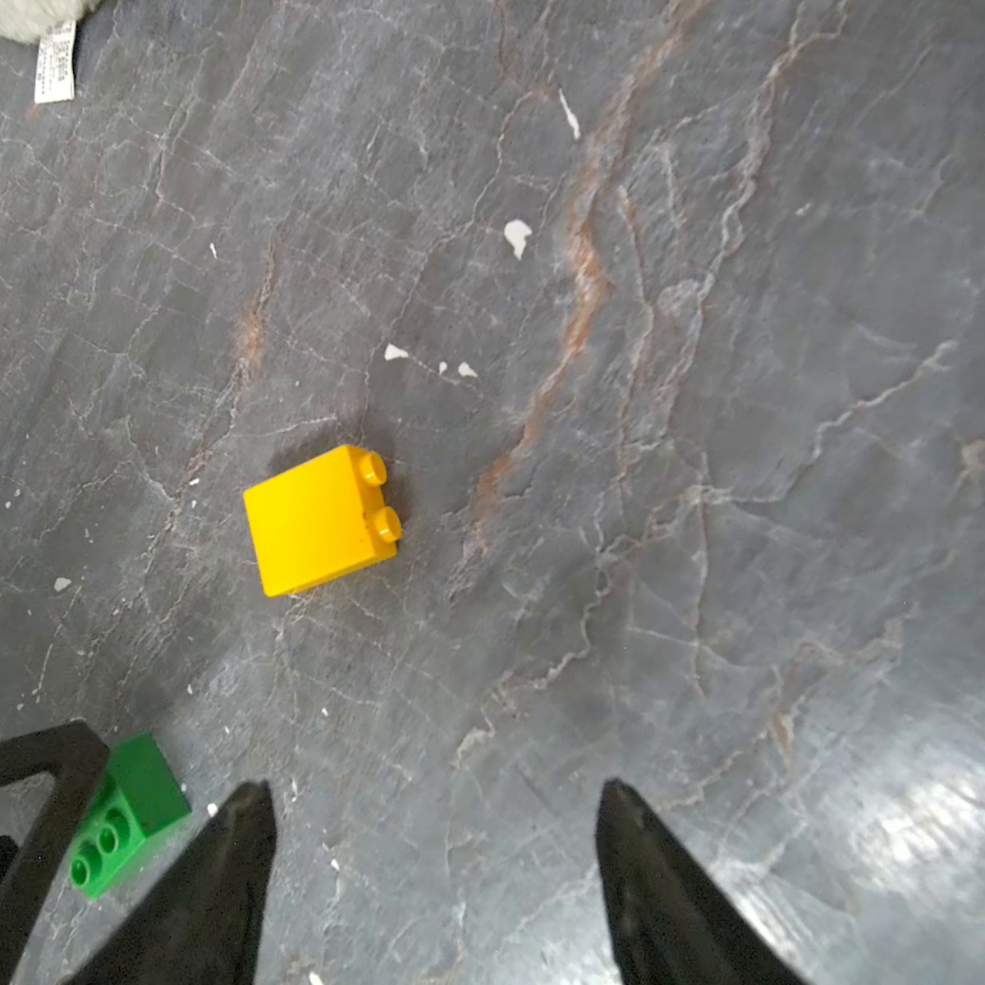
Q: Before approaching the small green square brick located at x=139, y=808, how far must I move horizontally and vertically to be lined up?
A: Left: 9.7 centimeters, then down: 7.5 centimeters
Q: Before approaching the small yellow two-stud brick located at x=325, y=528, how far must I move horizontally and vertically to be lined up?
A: Left: 3.5 centimeters, then up: 0.9 centimeters
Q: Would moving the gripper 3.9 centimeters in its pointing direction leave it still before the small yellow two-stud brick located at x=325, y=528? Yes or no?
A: Yes
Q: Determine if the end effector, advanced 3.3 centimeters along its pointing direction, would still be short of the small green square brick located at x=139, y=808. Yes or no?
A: Yes
